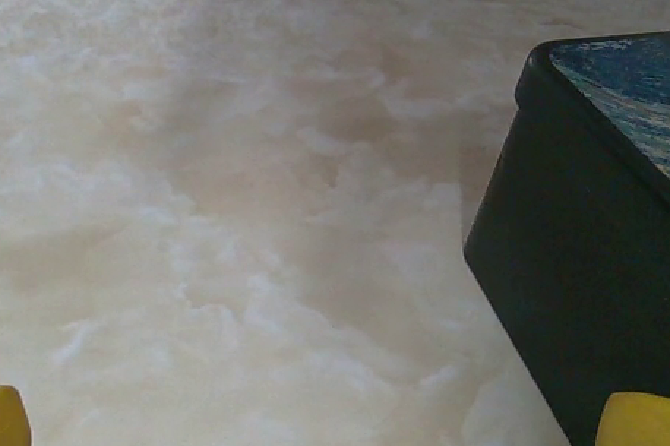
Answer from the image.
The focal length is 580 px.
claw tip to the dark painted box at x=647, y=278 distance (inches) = 3.5
